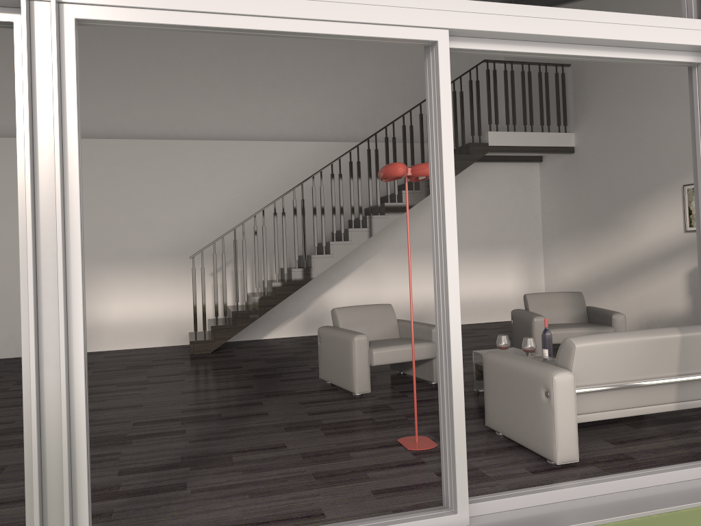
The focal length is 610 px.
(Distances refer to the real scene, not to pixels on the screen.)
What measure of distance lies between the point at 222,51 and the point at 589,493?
356 inches

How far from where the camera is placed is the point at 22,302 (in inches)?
90.1

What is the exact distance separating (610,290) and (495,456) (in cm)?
605

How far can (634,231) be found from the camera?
835 cm

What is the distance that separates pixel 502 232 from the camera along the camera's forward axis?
1028 centimetres

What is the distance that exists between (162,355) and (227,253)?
5.93 feet

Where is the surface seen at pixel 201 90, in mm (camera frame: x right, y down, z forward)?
(-2455, -2451, 10001)

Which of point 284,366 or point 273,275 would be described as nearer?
point 284,366

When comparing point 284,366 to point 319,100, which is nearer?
point 284,366

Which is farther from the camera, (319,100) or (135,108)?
(319,100)

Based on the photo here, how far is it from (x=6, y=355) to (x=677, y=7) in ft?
32.2

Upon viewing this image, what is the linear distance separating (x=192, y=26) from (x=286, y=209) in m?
6.90

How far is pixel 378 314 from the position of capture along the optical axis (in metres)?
6.02

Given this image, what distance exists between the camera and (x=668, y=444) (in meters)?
3.69

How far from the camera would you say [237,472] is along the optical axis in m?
3.50

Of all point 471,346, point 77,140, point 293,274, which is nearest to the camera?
point 77,140

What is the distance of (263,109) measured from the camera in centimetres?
1026

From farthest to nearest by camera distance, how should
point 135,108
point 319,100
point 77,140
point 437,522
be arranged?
point 319,100
point 135,108
point 437,522
point 77,140

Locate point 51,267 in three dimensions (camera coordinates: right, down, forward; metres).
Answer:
(-1.11, 0.10, 2.25)

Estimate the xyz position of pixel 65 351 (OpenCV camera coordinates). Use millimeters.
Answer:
(-1038, 408, 2209)

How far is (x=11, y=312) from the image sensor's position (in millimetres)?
8250

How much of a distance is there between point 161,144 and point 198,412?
5.07 meters

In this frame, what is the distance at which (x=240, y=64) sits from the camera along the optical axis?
1019 centimetres
